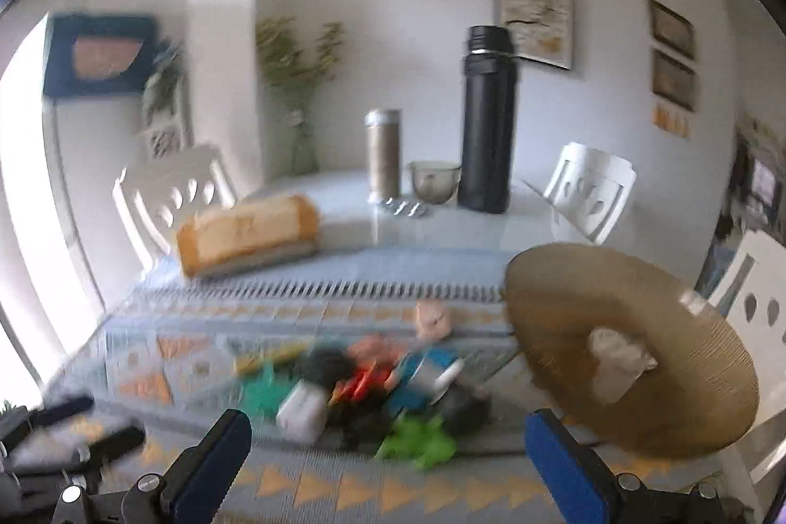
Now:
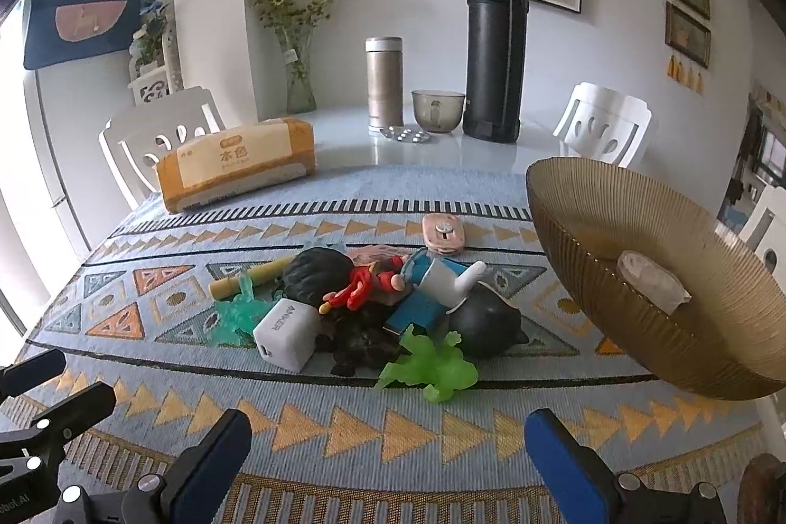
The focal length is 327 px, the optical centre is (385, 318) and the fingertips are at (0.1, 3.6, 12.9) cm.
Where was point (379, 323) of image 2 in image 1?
[378, 406]
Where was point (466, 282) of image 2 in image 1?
[446, 379]
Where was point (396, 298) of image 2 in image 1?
[392, 388]
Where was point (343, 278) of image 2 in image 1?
[348, 370]
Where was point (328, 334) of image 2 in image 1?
[339, 415]
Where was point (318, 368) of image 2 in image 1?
[329, 441]
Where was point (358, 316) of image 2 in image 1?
[361, 404]
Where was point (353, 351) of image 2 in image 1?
[357, 428]
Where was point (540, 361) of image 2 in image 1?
[508, 434]
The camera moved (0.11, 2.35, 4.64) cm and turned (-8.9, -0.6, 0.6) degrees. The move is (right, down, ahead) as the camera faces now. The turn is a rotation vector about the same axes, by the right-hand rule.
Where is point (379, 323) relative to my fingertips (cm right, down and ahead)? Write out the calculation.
Match in image 1: (378, 406)
Lens distortion: too large to triangulate
Estimated depth ≈ 17.3 cm
Right of the camera = (x - centre x) × depth / focal length = (379 - 385) × 17.3 / 327 = -0.3 cm
Down from the camera = (y - centre y) × depth / focal length = (323 - 318) × 17.3 / 327 = 0.3 cm
From the fingertips = (right, down, depth) - fingertips = (-0.3, 0.3, 17.3) - (0.1, 3.6, 12.9) = (-0.4, -3.3, 4.4) cm
Between the fingers? no
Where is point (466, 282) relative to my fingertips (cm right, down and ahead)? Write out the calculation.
Match in image 1: (446, 379)
Lens distortion: too large to triangulate
Estimated depth ≈ 15.3 cm
Right of the camera = (x - centre x) × depth / focal length = (466 - 385) × 15.3 / 327 = 3.8 cm
Down from the camera = (y - centre y) × depth / focal length = (282 - 318) × 15.3 / 327 = -1.7 cm
From the fingertips = (right, down, depth) - fingertips = (3.8, -1.7, 15.3) - (0.1, 3.6, 12.9) = (3.7, -5.3, 2.4) cm
Between the fingers? no
